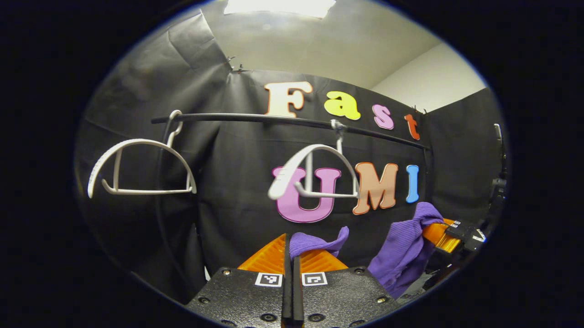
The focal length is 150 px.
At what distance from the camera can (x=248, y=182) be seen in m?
0.562

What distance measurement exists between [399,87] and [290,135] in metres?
1.760

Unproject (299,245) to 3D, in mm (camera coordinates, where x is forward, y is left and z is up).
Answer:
(108, -7, -78)

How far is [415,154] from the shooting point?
718 mm

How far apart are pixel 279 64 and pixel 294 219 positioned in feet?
6.600

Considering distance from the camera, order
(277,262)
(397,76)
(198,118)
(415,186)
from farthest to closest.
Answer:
(397,76)
(415,186)
(198,118)
(277,262)

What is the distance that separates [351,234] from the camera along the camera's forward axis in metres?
0.576

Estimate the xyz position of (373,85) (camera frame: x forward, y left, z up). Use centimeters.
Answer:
(160.7, -121.9, 137.6)

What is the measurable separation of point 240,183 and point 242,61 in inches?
75.55

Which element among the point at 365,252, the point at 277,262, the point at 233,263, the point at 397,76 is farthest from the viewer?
the point at 397,76

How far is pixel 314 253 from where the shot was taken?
0.101 metres

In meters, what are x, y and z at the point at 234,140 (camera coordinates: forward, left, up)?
(0.587, 0.246, 0.129)

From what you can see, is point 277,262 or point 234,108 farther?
point 234,108

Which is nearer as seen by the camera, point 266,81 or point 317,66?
point 266,81

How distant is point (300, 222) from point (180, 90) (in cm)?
72.7

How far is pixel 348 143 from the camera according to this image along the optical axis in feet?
2.144

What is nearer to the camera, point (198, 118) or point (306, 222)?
point (198, 118)

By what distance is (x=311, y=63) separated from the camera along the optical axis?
4.691 feet

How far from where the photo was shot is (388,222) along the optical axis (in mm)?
611

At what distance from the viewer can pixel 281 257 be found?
0.094 meters

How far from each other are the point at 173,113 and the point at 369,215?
2.716ft

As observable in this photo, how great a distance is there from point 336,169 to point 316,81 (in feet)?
2.052

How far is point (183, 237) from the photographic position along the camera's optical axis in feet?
1.165
